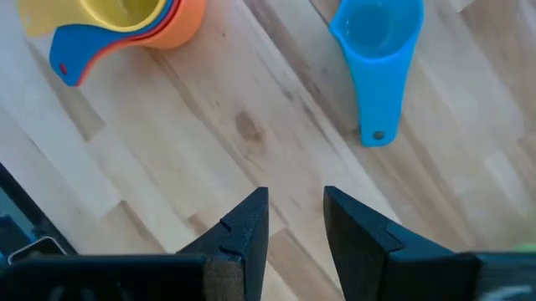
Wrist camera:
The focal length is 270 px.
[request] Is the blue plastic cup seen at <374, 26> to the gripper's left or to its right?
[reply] right
